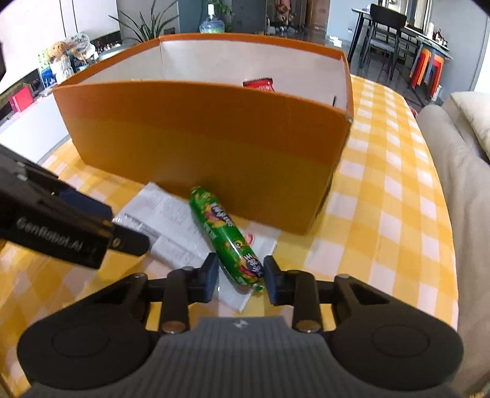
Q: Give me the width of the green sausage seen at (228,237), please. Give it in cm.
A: About 1.9 centimetres.
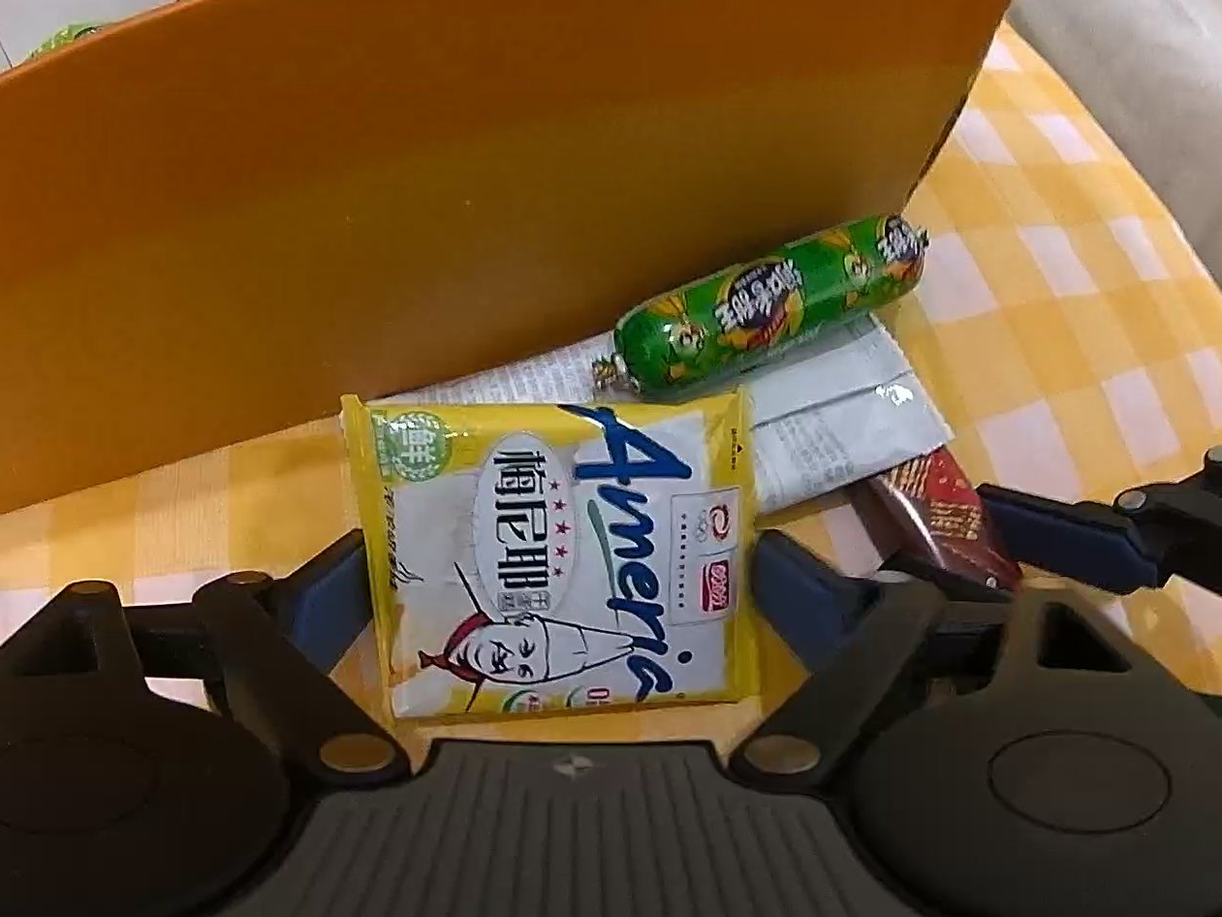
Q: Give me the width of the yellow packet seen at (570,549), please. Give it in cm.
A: About 7.4 centimetres.
